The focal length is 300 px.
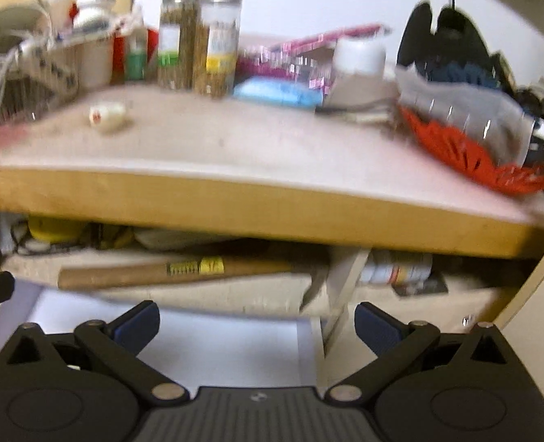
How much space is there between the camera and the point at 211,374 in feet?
1.08

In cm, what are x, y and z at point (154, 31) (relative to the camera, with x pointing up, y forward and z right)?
(30.4, 38.5, -18.0)

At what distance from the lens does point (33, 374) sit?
46 millimetres

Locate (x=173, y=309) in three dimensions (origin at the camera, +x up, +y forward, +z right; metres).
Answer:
(-0.123, 0.394, -0.137)

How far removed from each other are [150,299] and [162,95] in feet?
0.85

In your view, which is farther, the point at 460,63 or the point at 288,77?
the point at 288,77

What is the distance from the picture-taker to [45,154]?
0.20 metres

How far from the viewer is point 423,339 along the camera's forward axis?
0.250 ft

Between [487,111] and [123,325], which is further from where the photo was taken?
[487,111]

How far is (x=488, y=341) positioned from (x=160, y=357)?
36.0 centimetres

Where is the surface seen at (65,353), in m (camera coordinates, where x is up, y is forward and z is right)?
(-0.040, 0.069, -0.062)

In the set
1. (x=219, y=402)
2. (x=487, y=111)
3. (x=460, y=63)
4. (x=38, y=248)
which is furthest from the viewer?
(x=38, y=248)

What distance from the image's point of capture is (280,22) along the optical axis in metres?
0.47

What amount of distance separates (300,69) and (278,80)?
0.04 m

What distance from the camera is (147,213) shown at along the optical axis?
22.2cm

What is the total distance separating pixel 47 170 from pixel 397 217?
286 millimetres

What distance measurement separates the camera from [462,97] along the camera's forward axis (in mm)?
225

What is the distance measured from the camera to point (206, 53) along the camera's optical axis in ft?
1.10

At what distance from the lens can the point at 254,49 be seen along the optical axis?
0.41m

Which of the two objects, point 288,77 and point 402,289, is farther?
point 288,77

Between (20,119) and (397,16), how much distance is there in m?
0.65

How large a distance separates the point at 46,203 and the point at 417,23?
0.45 m

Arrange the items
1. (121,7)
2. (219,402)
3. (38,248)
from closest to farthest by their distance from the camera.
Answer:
1. (219,402)
2. (38,248)
3. (121,7)
